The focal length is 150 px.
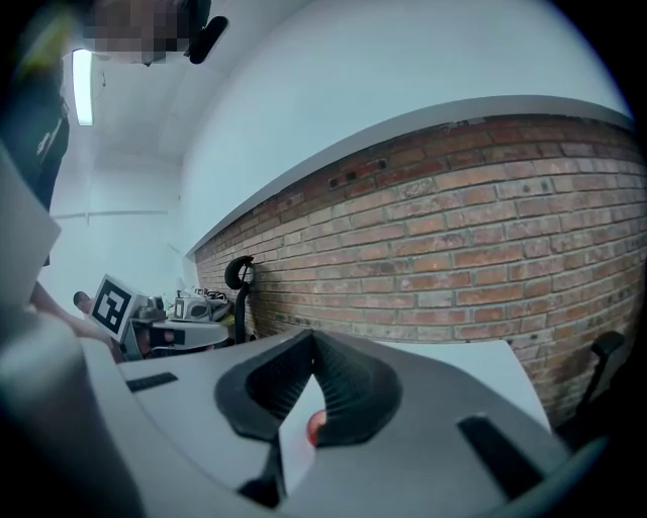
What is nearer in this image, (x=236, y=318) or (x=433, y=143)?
(x=433, y=143)

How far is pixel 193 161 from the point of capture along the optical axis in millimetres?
1316

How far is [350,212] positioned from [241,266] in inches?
21.80

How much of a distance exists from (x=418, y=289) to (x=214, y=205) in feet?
4.001

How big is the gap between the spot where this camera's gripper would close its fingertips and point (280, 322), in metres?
0.811

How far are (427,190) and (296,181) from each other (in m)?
0.532

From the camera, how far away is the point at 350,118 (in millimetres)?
353

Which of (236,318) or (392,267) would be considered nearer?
(392,267)

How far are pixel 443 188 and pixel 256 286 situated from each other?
3.382 feet

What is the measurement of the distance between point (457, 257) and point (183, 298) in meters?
1.393

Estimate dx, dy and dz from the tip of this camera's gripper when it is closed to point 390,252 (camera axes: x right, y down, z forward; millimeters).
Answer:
(242, -73, 367)

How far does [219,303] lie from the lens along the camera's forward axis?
1.018 m

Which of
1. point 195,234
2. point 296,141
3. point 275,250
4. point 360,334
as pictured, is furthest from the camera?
point 195,234

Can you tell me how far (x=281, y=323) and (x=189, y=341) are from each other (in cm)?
72.4

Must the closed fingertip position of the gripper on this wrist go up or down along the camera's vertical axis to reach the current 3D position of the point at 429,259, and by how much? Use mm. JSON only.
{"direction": "up", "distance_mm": 50}

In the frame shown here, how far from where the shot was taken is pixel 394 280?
0.473 metres

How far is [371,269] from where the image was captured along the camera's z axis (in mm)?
515

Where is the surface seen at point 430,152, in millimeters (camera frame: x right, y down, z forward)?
(347, -331, 360)

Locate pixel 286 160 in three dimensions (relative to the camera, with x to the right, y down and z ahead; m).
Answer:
(-0.118, -0.360, 0.501)

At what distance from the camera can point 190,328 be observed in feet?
0.506

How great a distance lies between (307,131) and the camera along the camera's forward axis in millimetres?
438

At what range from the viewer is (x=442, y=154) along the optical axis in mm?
341

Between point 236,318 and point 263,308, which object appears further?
point 263,308

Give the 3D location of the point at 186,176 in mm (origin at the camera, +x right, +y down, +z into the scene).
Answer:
(-1763, -1093, 1522)

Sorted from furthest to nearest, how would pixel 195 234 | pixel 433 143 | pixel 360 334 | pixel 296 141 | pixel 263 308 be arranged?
1. pixel 195 234
2. pixel 263 308
3. pixel 360 334
4. pixel 296 141
5. pixel 433 143

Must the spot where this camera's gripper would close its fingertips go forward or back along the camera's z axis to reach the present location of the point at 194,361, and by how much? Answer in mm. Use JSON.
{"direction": "back", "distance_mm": 56}

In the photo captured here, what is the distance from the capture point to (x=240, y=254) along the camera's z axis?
101.3 centimetres
